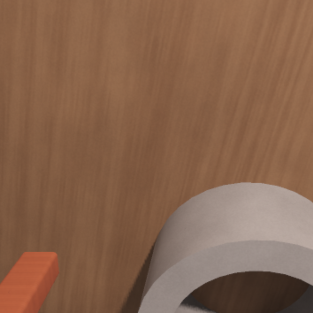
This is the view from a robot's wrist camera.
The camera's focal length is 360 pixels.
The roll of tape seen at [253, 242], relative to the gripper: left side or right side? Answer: right
